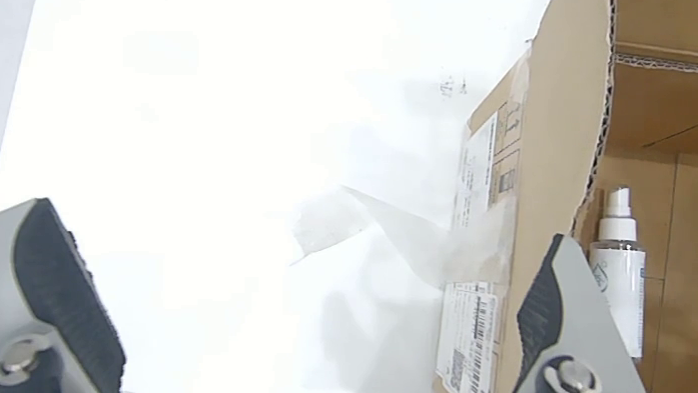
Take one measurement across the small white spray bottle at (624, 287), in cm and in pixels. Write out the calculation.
Actual size ≈ 12.2 cm
Edges: (604, 203), (641, 355)
Size in pixels = √((641 - 604)² + (355 - 203)²) = 156 px
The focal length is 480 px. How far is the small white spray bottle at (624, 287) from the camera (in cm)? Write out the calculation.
Depth = focal length · actual size / size in pixels = 480 · 12.2 / 156 = 37.5 cm
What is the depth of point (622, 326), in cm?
35.8
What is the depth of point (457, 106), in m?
0.422
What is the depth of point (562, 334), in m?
0.098
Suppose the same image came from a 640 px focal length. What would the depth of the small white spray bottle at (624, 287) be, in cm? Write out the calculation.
Depth = focal length · actual size / size in pixels = 640 · 12.2 / 156 = 50.1 cm
